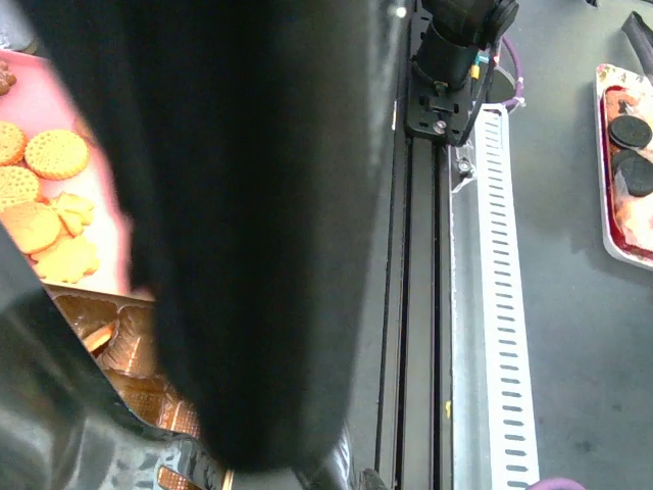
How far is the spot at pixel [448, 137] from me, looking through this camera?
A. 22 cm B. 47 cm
B
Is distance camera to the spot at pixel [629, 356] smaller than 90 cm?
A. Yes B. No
A
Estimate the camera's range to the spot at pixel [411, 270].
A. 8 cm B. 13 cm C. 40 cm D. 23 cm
C
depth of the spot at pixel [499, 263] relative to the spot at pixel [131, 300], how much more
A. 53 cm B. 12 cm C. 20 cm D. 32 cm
B
